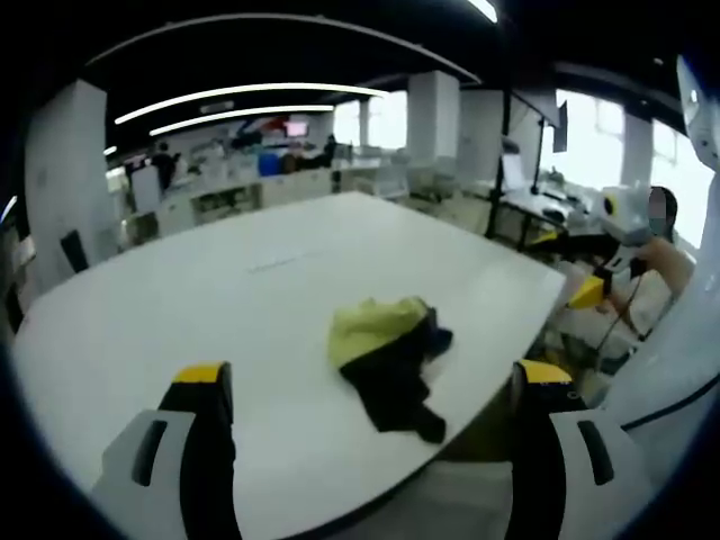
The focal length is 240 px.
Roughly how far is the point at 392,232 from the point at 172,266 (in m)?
0.78

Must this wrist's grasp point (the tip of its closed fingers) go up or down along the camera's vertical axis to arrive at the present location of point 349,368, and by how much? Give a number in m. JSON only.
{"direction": "down", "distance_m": 0.093}

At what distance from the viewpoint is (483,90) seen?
3.63m

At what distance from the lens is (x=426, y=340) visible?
32.8cm

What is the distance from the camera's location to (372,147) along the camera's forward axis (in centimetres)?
452.8

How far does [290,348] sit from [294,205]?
91.9 centimetres

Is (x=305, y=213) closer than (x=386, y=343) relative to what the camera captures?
No

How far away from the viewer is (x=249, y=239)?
2.533 ft

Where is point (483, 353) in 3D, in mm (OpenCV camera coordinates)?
(196, 155, 358)

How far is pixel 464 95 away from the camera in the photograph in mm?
3982

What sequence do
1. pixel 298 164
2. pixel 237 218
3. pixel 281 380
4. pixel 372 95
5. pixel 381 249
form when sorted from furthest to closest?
pixel 372 95, pixel 298 164, pixel 237 218, pixel 381 249, pixel 281 380

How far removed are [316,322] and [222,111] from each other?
6883 mm

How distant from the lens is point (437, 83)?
3.27m

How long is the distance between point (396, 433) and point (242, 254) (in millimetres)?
648

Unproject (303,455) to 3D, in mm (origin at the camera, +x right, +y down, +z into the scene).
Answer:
(-80, 232, 212)

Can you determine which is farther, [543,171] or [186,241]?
[543,171]

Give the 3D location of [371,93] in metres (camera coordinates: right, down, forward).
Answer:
(0.059, -4.436, 5.100)

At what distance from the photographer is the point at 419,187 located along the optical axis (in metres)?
3.64

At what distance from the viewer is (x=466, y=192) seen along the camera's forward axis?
4.93 meters

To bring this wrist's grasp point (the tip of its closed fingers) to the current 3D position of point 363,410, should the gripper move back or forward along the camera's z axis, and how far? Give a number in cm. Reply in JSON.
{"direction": "forward", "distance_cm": 15.4}

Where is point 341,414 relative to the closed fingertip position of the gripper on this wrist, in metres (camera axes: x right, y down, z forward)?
(-0.035, 0.150, 0.147)

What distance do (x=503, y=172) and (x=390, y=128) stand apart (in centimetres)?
557.7

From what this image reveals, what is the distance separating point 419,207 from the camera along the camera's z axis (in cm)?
386.3

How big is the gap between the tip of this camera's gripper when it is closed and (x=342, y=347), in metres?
0.22

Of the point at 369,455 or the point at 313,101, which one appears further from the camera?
the point at 313,101

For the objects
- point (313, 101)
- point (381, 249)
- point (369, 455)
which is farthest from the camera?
point (313, 101)

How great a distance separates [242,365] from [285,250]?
42.5 cm
